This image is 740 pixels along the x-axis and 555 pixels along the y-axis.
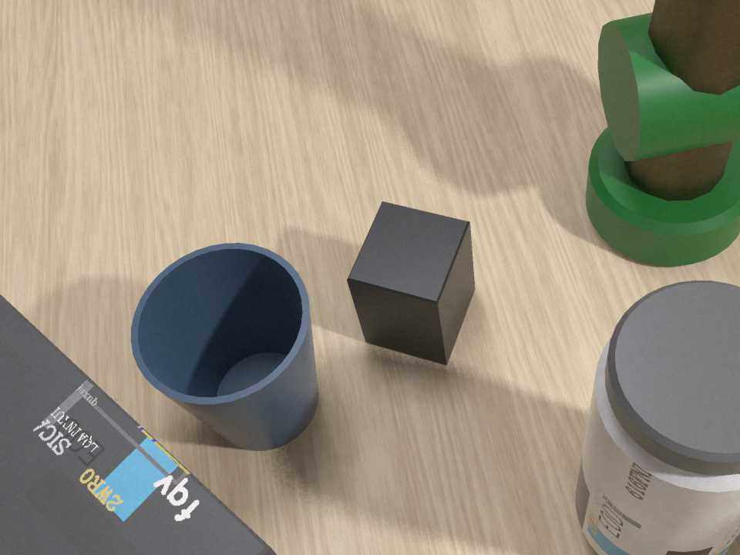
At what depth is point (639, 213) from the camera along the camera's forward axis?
42.9cm

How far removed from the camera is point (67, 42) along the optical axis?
1.960 feet

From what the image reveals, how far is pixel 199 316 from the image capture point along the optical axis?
41.7 centimetres

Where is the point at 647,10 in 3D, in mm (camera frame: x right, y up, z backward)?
(164, 158, -543)

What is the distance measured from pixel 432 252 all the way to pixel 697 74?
129 mm

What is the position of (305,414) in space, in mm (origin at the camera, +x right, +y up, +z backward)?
(-29, -63, -420)

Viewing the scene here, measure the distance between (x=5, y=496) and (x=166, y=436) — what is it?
9.19 inches

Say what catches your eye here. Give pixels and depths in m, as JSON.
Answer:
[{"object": "cup", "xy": [231, 343], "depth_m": 0.441}]

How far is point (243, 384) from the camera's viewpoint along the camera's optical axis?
446 millimetres

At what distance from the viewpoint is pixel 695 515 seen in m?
0.293

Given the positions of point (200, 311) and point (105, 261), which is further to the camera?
point (105, 261)

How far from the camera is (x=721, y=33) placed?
0.333 m

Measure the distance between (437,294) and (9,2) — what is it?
0.410 metres

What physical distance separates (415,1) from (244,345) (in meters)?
0.258

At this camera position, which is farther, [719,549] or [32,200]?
[32,200]

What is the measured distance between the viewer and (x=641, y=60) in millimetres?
364

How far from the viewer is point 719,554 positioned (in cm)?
35.1
